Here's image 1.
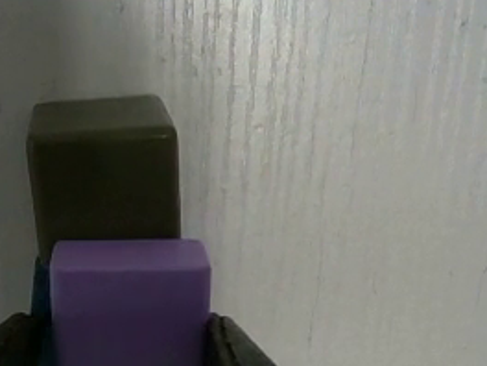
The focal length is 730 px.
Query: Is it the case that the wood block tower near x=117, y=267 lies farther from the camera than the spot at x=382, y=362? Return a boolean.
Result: false
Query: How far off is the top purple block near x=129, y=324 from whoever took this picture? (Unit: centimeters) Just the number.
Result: 13.7
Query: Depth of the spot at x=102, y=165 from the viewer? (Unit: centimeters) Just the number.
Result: 13.8
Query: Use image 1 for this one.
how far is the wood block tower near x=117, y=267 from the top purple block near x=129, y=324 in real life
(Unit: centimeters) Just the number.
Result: 1.2
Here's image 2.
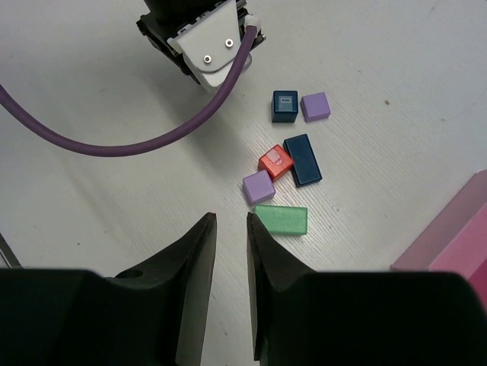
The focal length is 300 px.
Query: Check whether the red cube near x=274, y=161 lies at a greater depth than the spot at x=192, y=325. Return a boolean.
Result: true
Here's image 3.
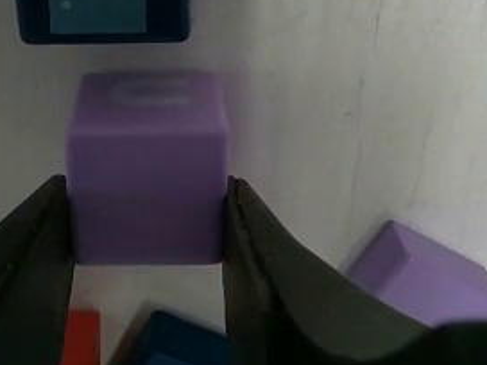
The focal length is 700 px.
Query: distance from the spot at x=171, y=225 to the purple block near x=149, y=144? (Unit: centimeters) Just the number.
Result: 1.8
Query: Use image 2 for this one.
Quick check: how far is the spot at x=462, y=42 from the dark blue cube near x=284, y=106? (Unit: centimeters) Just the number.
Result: 27.2
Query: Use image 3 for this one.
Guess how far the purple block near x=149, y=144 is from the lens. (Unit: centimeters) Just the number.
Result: 12.4
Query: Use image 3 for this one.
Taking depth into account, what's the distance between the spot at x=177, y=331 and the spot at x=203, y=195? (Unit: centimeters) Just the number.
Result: 5.8
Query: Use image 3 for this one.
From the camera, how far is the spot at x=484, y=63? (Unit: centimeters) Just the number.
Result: 15.4
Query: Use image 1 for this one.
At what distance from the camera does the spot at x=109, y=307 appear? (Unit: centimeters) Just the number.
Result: 13.5
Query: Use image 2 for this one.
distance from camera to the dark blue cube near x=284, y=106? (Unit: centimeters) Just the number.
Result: 35.5
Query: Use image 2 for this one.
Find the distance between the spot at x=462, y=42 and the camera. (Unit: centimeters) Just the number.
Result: 40.1
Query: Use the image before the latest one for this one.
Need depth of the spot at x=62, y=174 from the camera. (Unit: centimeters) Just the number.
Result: 37.3
